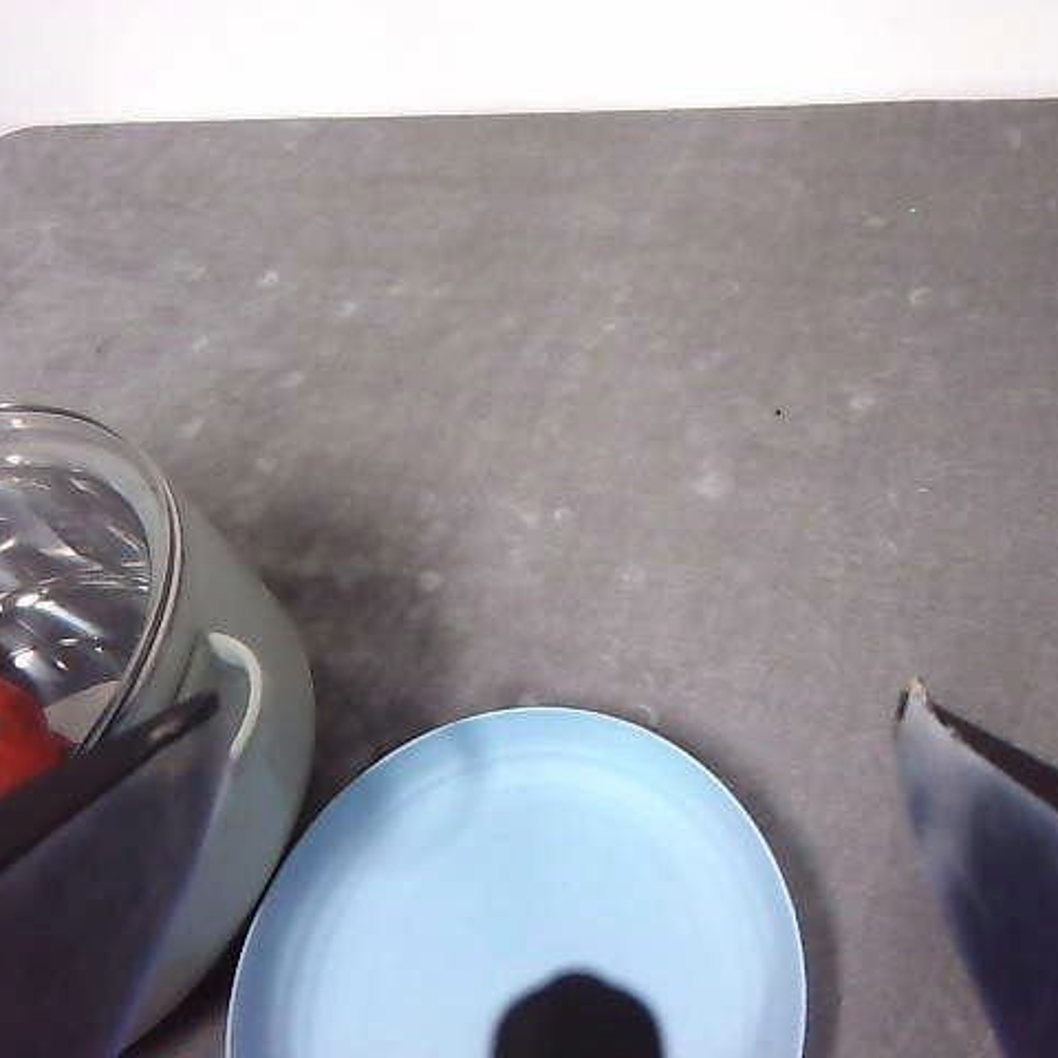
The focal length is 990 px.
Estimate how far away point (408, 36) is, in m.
0.737
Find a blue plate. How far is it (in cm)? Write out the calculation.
Location: (527, 847)
Endpoints: (274, 882), (783, 882)
Apparent size = 783 - 274 = 509 px
Physical size ≈ 18.9 cm
Depth = focal length * physical size / apparent size = 990 * 18.9 / 509 = 36.8 cm
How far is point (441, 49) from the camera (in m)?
0.737
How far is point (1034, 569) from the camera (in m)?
0.419
